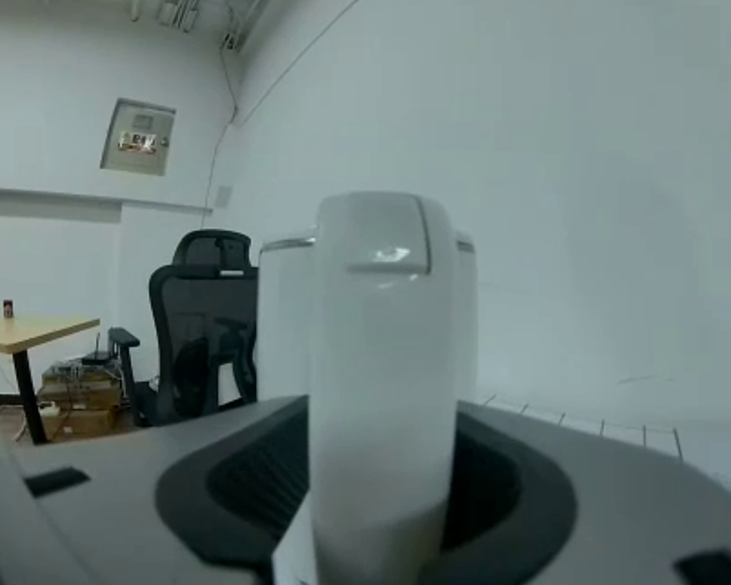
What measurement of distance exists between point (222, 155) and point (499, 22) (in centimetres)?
192.8

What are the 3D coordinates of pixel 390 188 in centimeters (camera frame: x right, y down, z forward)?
(6.5, -27.3, 68.0)

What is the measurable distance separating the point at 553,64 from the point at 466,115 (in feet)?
0.686

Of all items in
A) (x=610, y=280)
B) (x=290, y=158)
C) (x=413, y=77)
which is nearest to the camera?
(x=610, y=280)

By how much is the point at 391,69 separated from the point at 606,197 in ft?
2.158

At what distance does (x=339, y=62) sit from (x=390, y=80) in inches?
13.52

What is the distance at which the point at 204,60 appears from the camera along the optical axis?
4.943 ft

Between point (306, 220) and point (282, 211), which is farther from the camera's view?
point (282, 211)

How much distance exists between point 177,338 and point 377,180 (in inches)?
31.44

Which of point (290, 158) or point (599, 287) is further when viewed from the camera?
point (290, 158)

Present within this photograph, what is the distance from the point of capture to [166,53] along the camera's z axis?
1.309 meters

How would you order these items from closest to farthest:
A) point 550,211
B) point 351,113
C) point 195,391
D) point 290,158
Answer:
point 550,211 → point 351,113 → point 195,391 → point 290,158

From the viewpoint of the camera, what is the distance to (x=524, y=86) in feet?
1.320

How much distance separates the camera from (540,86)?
0.381 m

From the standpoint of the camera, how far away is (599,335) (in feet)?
1.214

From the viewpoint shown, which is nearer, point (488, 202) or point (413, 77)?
point (488, 202)

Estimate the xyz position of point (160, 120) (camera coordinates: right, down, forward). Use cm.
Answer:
(-144.0, -116.2, 142.2)

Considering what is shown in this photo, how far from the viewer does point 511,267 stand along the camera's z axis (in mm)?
475

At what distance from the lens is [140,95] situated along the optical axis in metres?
1.284

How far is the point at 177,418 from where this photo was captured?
0.827 meters

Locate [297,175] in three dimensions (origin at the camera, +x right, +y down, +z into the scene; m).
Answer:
(-0.279, -0.473, 1.031)

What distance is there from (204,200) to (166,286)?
1287 millimetres

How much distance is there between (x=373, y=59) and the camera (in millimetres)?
684
